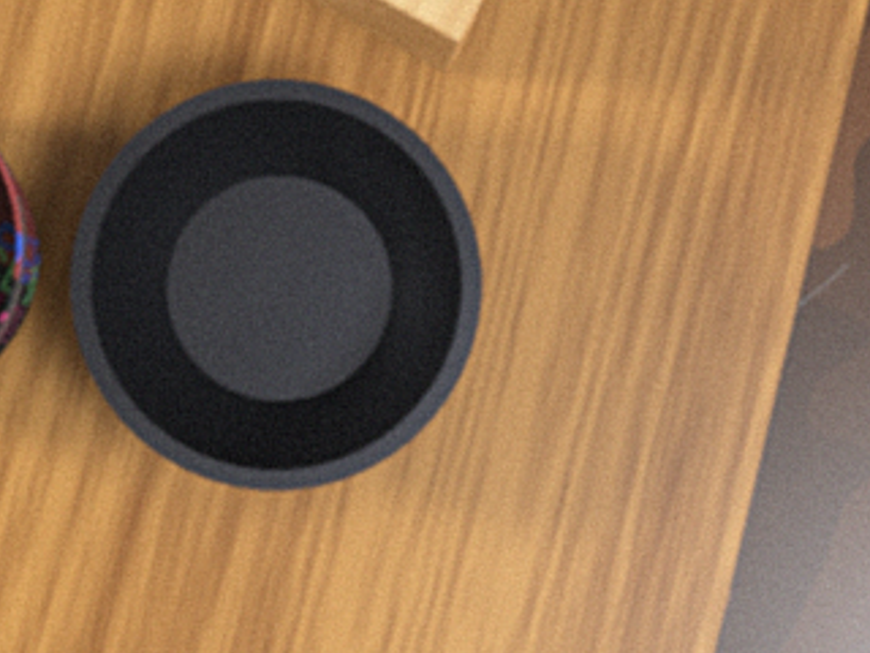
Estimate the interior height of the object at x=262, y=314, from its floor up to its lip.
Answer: Approx. 3.0 cm
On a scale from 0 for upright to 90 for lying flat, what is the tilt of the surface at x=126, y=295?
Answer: Approx. 32 deg
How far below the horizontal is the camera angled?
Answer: Approx. 87 deg
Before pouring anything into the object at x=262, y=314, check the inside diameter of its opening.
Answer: Approx. 8.5 cm
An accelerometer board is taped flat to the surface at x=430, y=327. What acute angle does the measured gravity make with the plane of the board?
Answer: Approx. 28 deg
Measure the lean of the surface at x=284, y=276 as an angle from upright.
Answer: Approx. 90 deg
